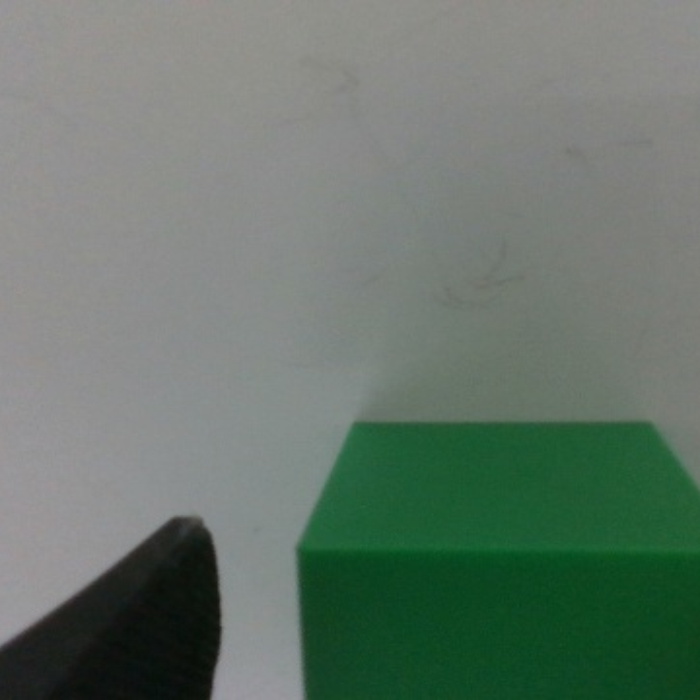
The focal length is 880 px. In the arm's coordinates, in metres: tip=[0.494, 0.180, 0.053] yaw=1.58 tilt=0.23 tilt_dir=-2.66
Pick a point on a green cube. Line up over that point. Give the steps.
Green cube: at (520, 553)
Spot straight below the gripper: (466, 583)
Error right in the picture ≈ 0.007 m
Error up in the picture ≈ 0.011 m
Picture right, in the arm's axes = (cos(yaw), sin(yaw)) = (cos(1.58), sin(1.58)) = (-0.009, 1.000)
Picture up, in the arm's axes = (-sin(yaw), cos(yaw)) = (-1.000, -0.009)
Move = error right × picture right + error up × picture up = 0.007 × (-0.009, 1.000) + 0.011 × (-1.000, -0.009) = (-0.011, 0.007) m
New position = tip + move = (0.494, 0.180) + (-0.011, 0.007) = (0.483, 0.187) m
Distance to move = √((-0.011)² + 0.007²) = 0.013 m
Already lined up (within 0.02 m)? 0.013 < 0.02, so yes
